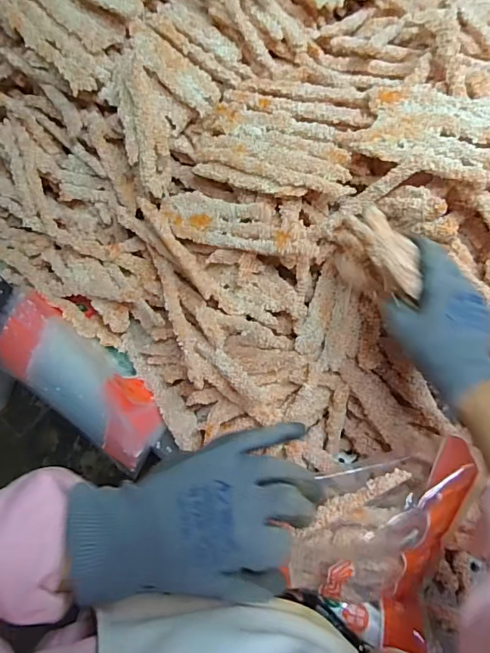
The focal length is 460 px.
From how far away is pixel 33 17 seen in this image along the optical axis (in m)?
0.49

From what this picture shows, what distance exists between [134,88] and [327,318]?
0.34 meters

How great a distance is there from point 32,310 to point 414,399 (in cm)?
43.6

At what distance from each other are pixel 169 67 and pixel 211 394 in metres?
0.37

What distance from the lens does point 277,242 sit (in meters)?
0.47

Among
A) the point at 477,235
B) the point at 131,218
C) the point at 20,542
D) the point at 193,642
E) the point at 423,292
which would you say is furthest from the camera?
the point at 131,218

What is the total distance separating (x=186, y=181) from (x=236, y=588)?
431 mm

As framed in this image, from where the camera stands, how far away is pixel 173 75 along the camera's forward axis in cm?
50.7

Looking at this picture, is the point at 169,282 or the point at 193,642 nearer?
the point at 193,642

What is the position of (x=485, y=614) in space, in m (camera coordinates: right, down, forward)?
(0.165, 0.196, 0.319)

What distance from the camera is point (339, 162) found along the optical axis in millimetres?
454

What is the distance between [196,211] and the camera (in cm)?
52.4

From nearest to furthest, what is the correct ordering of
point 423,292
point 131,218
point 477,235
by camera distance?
point 423,292, point 477,235, point 131,218

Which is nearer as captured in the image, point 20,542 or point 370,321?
point 20,542

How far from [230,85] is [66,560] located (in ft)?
1.59

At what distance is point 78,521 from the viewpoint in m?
0.28

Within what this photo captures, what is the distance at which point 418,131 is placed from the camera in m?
0.42

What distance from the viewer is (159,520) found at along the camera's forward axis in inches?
10.99

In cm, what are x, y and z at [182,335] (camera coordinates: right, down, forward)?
(-6.6, 0.9, 49.1)

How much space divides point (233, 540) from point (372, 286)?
288 mm

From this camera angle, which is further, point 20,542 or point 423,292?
point 423,292

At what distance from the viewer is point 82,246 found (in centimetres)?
55.6

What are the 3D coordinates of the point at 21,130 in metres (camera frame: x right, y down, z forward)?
(-0.269, -0.237, 0.544)
